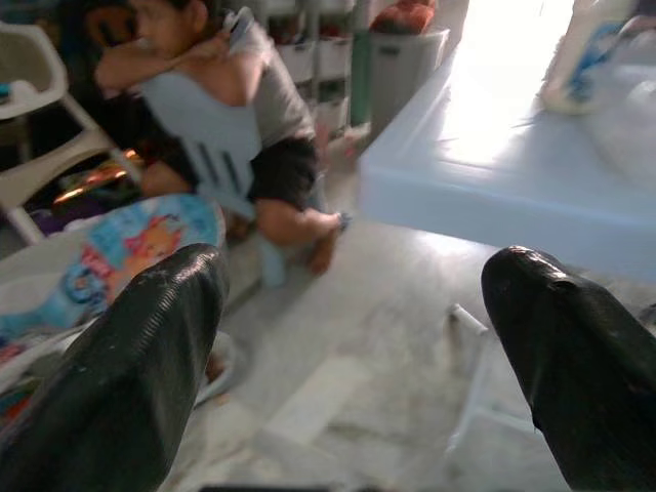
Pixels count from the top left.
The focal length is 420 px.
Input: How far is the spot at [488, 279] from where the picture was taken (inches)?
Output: 4.0 inches
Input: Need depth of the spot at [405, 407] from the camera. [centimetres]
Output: 92.7 centimetres
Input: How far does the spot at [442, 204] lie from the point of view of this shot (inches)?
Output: 10.9 inches
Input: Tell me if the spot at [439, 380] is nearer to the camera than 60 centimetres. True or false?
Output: false
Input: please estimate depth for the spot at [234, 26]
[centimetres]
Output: 87.2 centimetres
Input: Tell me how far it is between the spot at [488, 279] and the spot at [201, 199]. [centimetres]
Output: 91.0 centimetres
